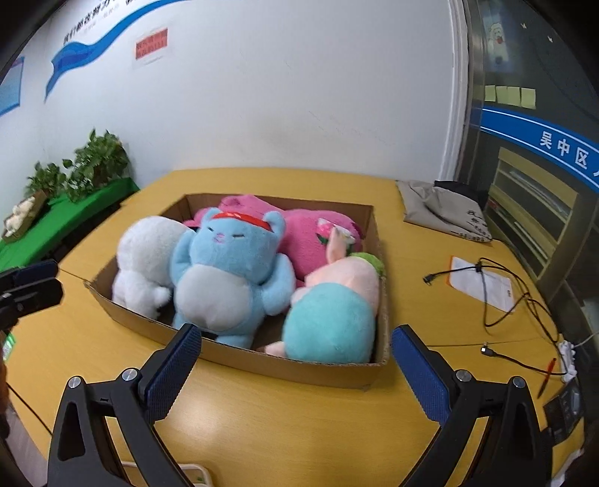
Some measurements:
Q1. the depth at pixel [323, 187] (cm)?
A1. Around 76.2 cm

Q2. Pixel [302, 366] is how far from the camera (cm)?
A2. Around 21.3 cm

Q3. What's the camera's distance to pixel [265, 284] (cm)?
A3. Around 29.2 cm

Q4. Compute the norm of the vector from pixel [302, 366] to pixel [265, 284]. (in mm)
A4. Around 118 mm

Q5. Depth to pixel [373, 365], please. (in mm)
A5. Around 195 mm

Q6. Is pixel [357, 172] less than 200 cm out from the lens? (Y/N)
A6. Y

